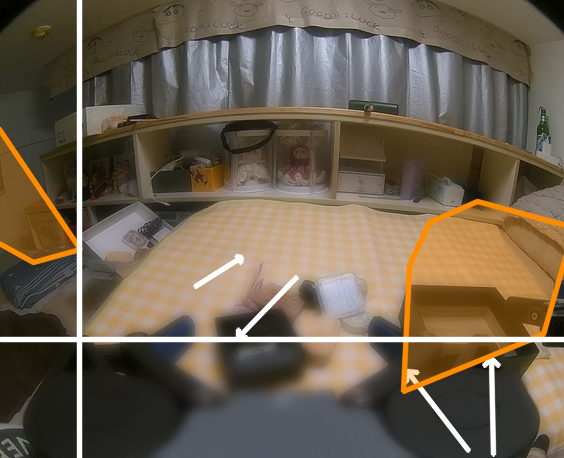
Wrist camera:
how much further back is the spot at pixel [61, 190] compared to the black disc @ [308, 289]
From the camera, the spot at pixel [61, 190] is more distant than the black disc @ [308, 289] by 21.7 inches.
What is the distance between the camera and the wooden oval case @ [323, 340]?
Along the camera's viewing axis, the wooden oval case @ [323, 340] is 13.5 inches out.
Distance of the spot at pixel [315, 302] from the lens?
The camera is separated from the spot at pixel [315, 302] by 16.9 inches.
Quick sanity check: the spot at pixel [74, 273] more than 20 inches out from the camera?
Yes
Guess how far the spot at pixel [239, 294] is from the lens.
The camera sees the spot at pixel [239, 294] at a depth of 17.8 inches.
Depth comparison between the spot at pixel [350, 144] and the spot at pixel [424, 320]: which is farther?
Of the pair the spot at pixel [350, 144] and the spot at pixel [424, 320], the one farther out is the spot at pixel [350, 144].
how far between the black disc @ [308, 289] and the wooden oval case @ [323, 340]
In the real scene, the black disc @ [308, 289] and the wooden oval case @ [323, 340] are separated by 4.2 inches, point to point.
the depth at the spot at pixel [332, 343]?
From the viewpoint of this photo, the spot at pixel [332, 343] is 13.3 inches away.
